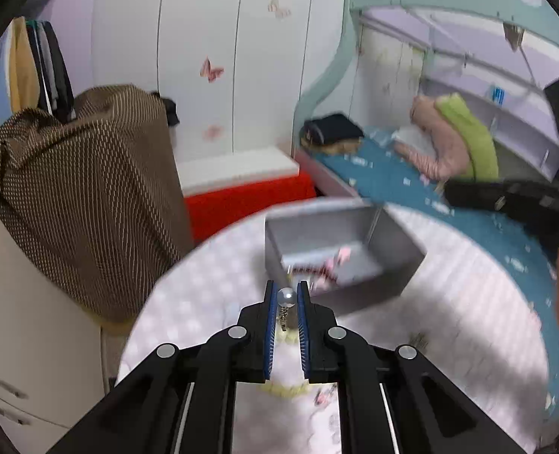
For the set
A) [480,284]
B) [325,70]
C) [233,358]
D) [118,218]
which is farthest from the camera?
[325,70]

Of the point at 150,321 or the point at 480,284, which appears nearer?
the point at 150,321

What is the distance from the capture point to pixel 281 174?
113.8 centimetres

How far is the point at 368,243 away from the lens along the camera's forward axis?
0.291 meters

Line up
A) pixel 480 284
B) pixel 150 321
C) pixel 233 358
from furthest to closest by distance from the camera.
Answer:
pixel 480 284
pixel 150 321
pixel 233 358

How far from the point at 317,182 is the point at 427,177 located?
0.666 metres

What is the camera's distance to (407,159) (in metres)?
1.230

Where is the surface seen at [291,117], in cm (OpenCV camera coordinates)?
(7.1, -65.8, 128.6)

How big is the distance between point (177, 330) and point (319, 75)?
1437mm

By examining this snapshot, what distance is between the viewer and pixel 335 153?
47.10 inches

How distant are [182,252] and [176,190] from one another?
0.320 metres

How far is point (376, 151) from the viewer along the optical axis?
1.322m

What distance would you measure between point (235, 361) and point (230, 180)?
40.78 inches

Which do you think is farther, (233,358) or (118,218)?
(118,218)

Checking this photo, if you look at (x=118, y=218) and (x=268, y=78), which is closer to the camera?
(x=118, y=218)

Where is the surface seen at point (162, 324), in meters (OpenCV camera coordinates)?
(-0.116, 0.095, 0.193)

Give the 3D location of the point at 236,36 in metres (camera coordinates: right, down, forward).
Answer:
(-0.225, -0.964, 0.858)

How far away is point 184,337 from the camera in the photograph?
7.32 inches

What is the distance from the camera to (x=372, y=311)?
216mm

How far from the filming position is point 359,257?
0.272m

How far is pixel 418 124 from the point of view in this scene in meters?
1.175

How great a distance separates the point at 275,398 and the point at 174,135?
1.242 meters

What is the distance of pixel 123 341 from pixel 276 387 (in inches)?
38.62
